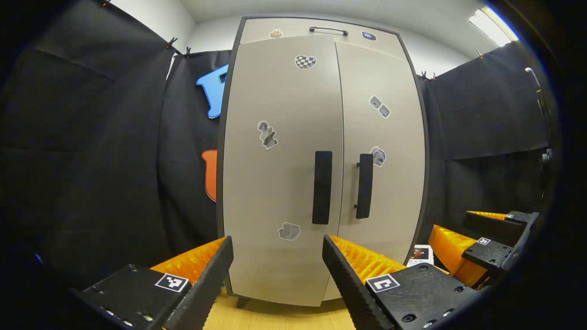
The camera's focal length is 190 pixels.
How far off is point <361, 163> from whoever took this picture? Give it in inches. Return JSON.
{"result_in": 14.8}
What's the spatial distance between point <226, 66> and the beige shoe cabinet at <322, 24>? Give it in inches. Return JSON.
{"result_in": 30.3}
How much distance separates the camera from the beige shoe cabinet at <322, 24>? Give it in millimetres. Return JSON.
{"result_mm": 429}
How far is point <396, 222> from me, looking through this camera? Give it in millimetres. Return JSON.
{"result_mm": 400}
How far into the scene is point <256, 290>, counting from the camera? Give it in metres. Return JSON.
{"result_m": 0.398}
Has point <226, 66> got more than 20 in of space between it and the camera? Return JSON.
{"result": true}
